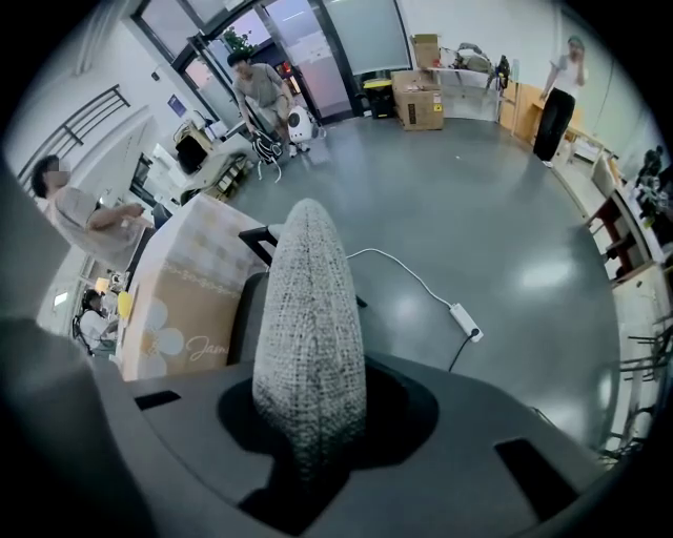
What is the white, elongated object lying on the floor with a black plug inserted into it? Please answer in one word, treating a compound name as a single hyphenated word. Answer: Power-strip
Who is nearer to the camera, point (x=461, y=152) or the power strip at pixel (x=463, y=322)? Answer: the power strip at pixel (x=463, y=322)
distance from camera to point (x=216, y=241)? Round it. Write numbers in words. Answer: thirty-six centimetres
Is point (x=231, y=201) or is point (x=396, y=269) the farther one from the camera? Answer: point (x=231, y=201)
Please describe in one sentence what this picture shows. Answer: The picture is a fisheye view of an indoor workspace with a grey floor, showing several people, cardboard boxes, tables, and a grey, fabric-textured object in the foreground.
